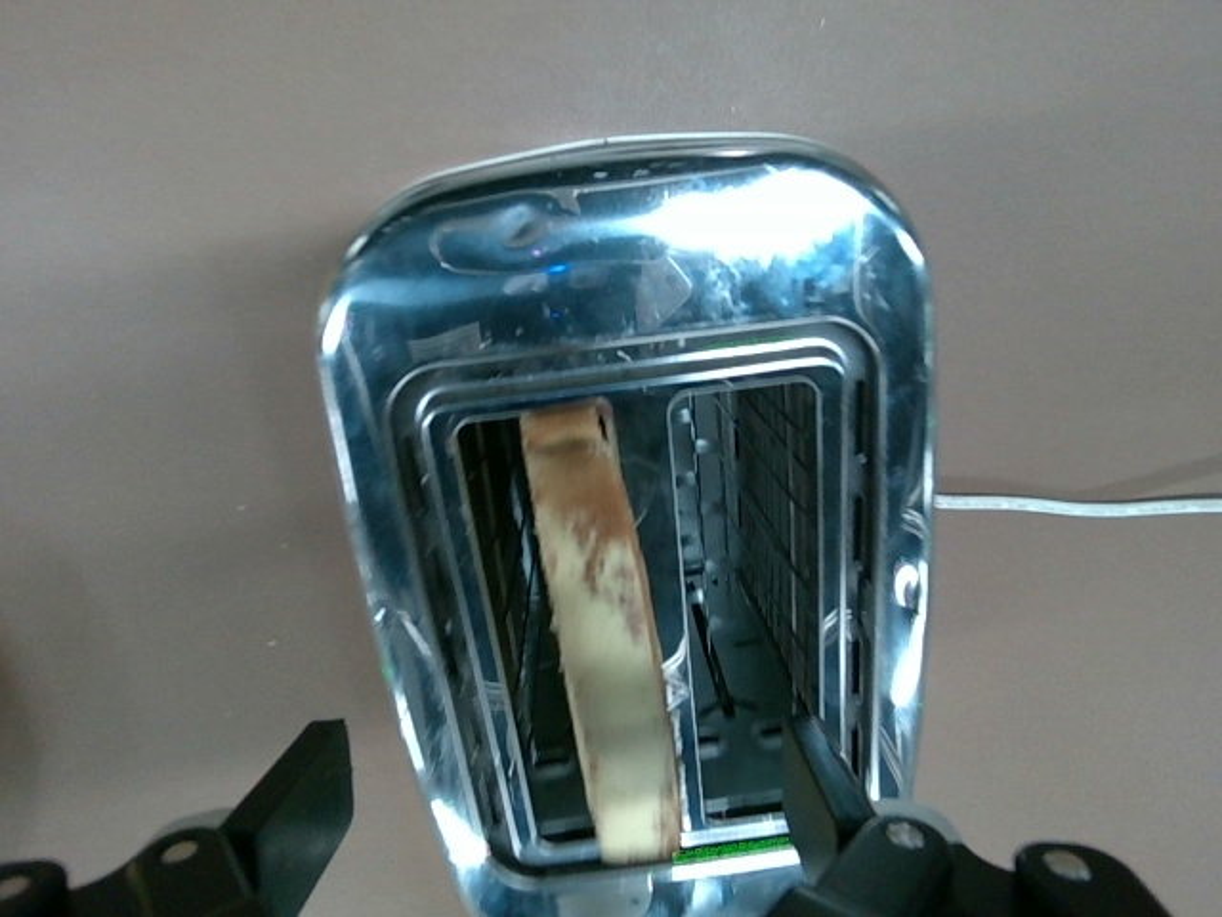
<question>Figure out the length of the toast. Measure in millimeters.</question>
<answer>roughly 104mm</answer>
<question>will need to grip the toast, how wide is it
Measure in millimeters.</question>
<answer>roughly 21mm</answer>
<question>Depth estimate for the toaster, please. Measure in millimeters.</question>
<answer>roughly 160mm</answer>
<question>Now find how far the toast near [602, 652] is from the toaster near [631, 211]. Measure in millimeters.</question>
<answer>roughly 94mm</answer>
